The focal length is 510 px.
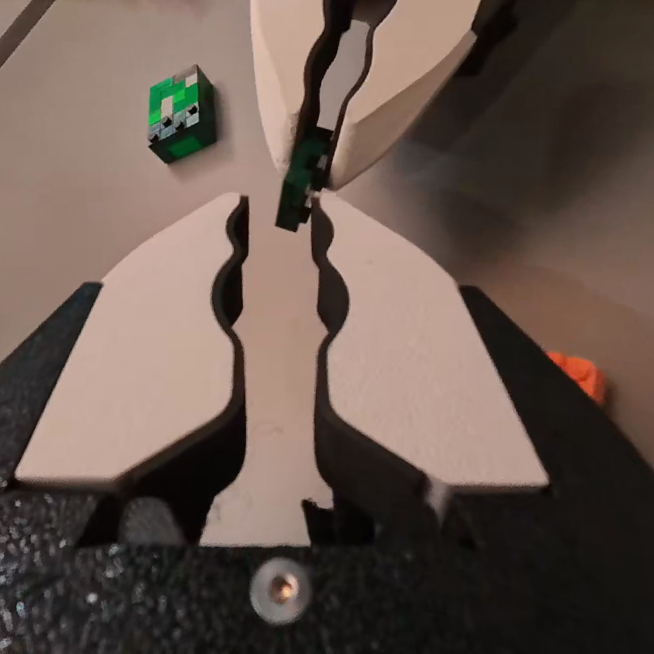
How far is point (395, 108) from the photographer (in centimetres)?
13.2

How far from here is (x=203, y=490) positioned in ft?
0.25

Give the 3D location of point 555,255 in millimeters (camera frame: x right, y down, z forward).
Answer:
(73, -26, 173)

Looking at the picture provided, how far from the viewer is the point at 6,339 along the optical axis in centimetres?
25.8

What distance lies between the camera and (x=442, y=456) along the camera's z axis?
72 mm

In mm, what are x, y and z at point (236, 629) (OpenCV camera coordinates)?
(-9, 27, 52)

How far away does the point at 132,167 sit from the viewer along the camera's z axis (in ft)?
0.89

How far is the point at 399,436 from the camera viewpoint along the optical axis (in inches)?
2.90

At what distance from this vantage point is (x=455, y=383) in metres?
0.08

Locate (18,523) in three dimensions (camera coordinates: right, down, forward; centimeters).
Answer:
(-3.6, 2.2, 6.0)

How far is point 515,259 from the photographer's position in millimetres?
177

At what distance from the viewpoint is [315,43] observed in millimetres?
132

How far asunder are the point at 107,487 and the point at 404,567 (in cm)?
3.5
